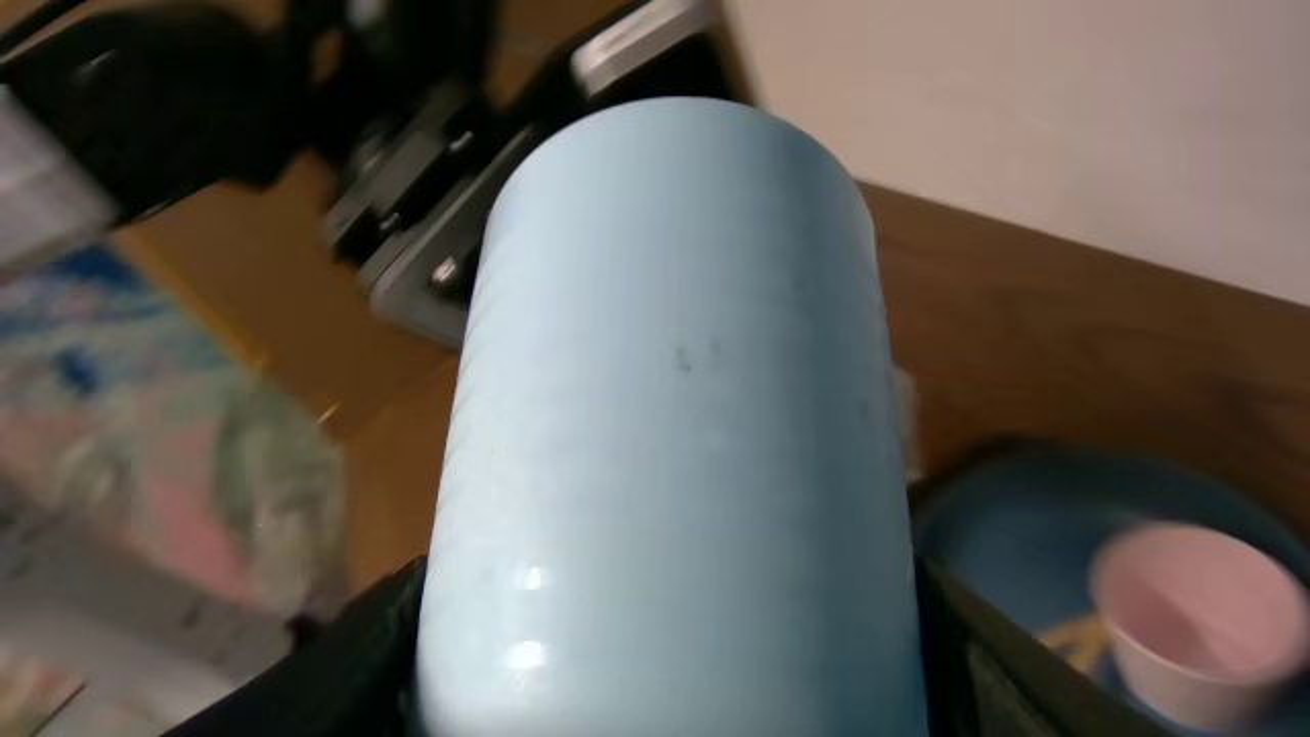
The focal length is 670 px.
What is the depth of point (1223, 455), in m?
0.438
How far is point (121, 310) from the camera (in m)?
0.789
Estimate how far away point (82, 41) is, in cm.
20.1
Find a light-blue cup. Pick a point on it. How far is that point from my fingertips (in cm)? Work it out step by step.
Where the fingertips would meet: pixel (647, 609), depth ≈ 9.5 cm
Light-blue cup: pixel (670, 592), depth ≈ 6.5 cm
Forward = object depth - fingertip depth = 6.5 - 9.5 = -3.0 cm
Right of the fingertips ≈ 0.2 cm
Down from the fingertips ≈ -1.3 cm
Straight-line distance = √(forward² + right² + down²) = √((-3.0)² + 0.2² + (-1.3)²) = 3.3 cm
